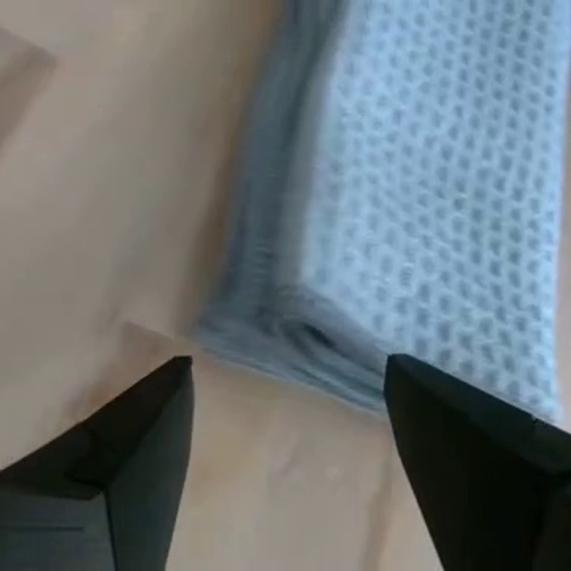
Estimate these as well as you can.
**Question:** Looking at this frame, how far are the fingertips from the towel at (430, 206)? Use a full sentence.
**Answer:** The towel at (430, 206) is located 68 mm from the end effector's fingertips.

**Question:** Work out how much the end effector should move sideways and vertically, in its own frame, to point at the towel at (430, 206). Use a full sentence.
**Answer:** The sideways and vertical offset from the gripper's axis to the towel at (430, 206) is 41 mm to the right and 26 mm up.

